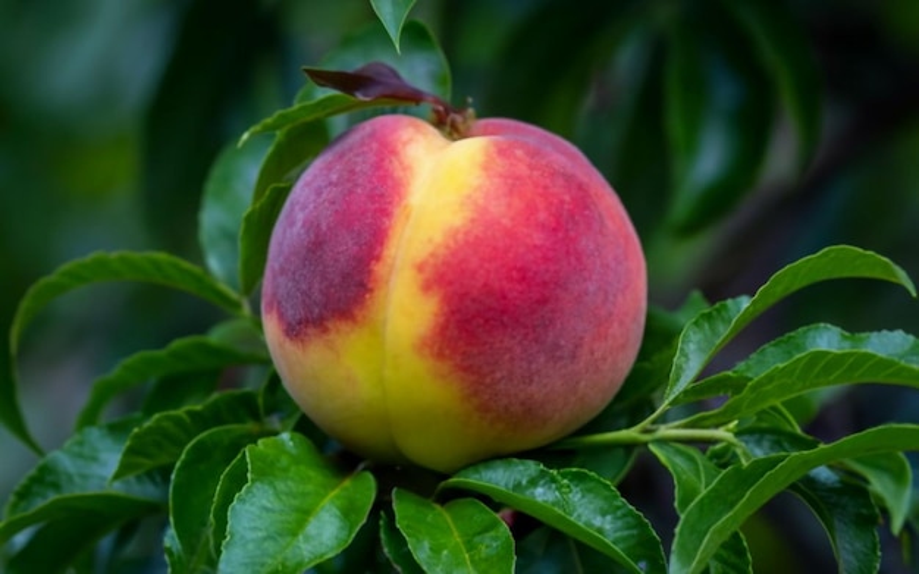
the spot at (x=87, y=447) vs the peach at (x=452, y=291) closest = the peach at (x=452, y=291)
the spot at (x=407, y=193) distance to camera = 0.441 m
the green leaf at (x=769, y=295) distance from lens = 0.438 m
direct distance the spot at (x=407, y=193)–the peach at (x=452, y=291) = 0.023 m
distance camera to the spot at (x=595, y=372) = 0.449 m
